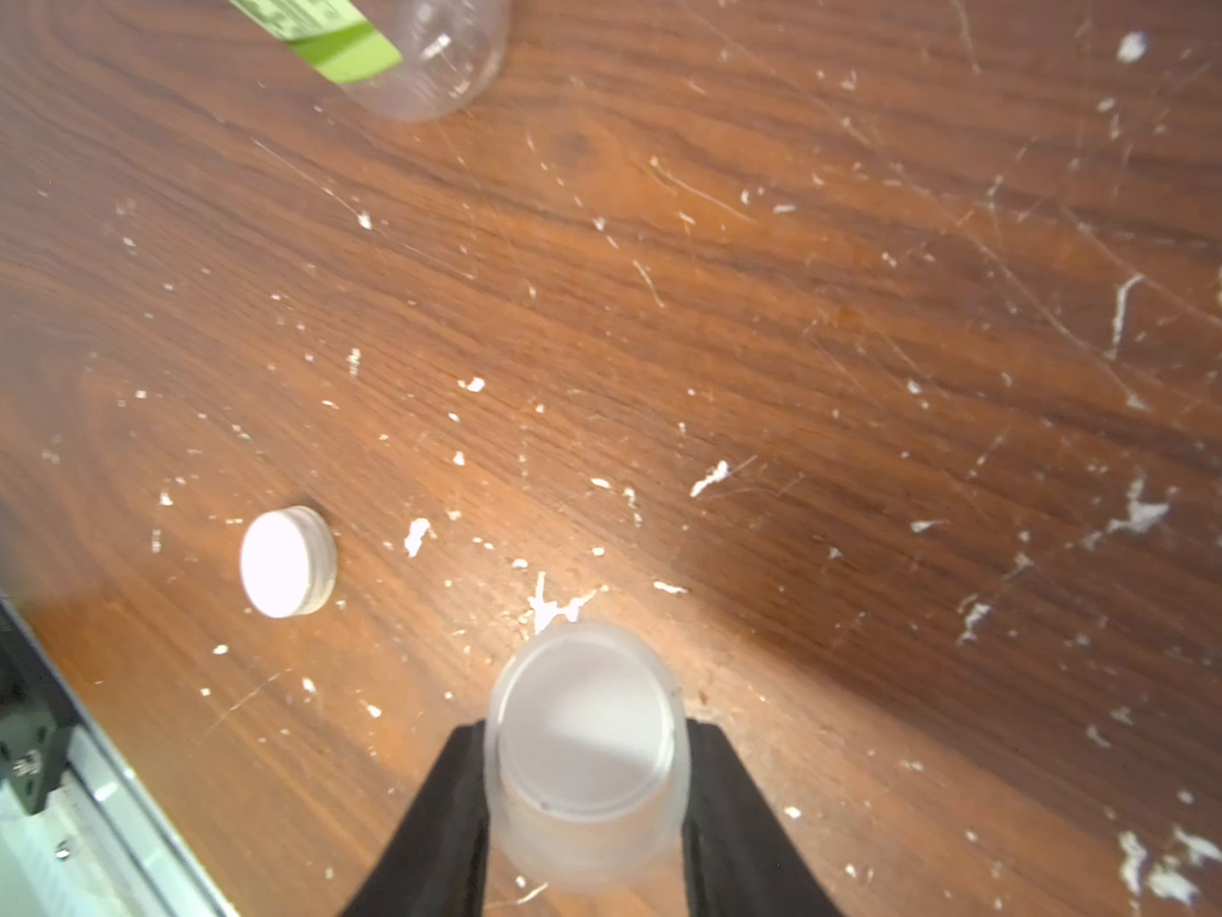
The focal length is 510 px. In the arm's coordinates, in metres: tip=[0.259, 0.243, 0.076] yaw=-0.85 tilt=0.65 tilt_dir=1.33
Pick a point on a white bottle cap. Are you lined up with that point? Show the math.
White bottle cap: at (586, 750)
Where the gripper would land, going straight down: (566, 755)
Offset right in the picture ~ 0.007 m
Offset up in the picture ~ 0.005 m
Picture right, in the arm's axes = (cos(yaw), sin(yaw)) = (cos(-0.85), sin(-0.85)) = (0.660, -0.751)
Picture up, in the arm's axes = (-sin(yaw), cos(yaw)) = (0.751, 0.660)
Move = offset right * picture right + offset up * picture up = 0.007 * (0.660, -0.751) + 0.005 * (0.751, 0.660) = (0.008, -0.002) m
New position = tip + move = (0.259, 0.243) + (0.008, -0.002) = (0.267, 0.241) m
Length of the move = sqrt(0.008**2 + (-0.002)**2) = 0.008 m
Lined up (within 0.02 m)? 0.008 < 0.02, so yes
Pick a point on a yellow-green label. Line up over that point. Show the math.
Yellow-green label: at (327, 30)
Where the gripper would land, going straight down: (566, 755)
Offset right in the picture ~ -0.079 m
Offset up in the picture ~ 0.164 m
Picture right, in the arm's axes = (cos(yaw), sin(yaw)) = (cos(-0.85), sin(-0.85)) = (0.660, -0.751)
Picture up, in the arm's axes = (-sin(yaw), cos(yaw)) = (0.751, 0.660)
Move = offset right * picture right + offset up * picture up = -0.079 * (0.660, -0.751) + 0.164 * (0.751, 0.660) = (0.071, 0.168) m
New position = tip + move = (0.259, 0.243) + (0.071, 0.168) = (0.330, 0.411) m
Length of the move = sqrt(0.071**2 + 0.168**2) = 0.182 m
Lined up to begin with (within 0.02 m)? 0.182 >= 0.02, so no
